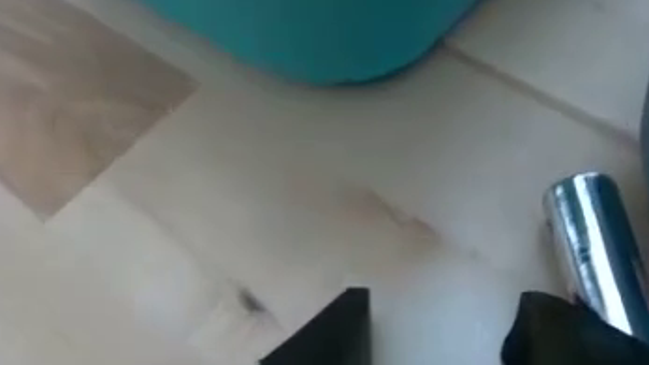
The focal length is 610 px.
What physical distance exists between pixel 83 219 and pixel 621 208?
0.085m

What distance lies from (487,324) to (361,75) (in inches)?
1.85

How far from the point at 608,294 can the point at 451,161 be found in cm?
3.3

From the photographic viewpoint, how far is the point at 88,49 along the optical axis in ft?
0.416

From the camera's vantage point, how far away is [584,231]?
0.275ft

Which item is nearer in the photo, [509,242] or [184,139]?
[509,242]

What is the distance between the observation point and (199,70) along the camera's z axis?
120 millimetres

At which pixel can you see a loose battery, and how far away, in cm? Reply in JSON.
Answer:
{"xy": [603, 262], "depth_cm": 8.0}

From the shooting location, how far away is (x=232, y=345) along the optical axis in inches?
3.48

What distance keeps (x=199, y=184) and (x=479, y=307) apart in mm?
50

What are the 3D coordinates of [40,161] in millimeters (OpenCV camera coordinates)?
(-49, -3, 112)

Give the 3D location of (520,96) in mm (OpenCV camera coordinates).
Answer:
(35, -15, 105)

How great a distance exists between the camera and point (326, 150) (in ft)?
0.335

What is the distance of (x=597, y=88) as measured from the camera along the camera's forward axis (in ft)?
0.341

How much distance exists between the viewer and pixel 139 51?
0.125 m

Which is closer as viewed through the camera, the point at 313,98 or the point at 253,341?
the point at 253,341

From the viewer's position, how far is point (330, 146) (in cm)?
10.2
